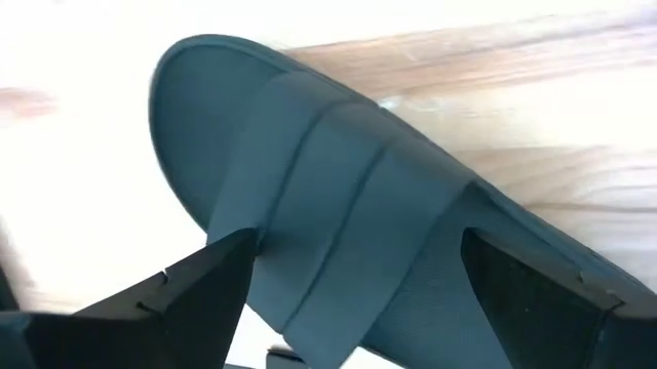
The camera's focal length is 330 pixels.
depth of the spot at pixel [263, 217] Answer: 4.6 inches, roughly.
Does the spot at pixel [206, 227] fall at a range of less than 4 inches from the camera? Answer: No
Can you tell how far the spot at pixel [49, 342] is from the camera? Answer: Estimated at 1.5 inches.
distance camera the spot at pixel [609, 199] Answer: It's 5.2 inches away.
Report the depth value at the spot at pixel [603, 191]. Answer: Somewhere near 5.2 inches.
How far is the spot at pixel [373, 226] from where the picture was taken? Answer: 4.1 inches.
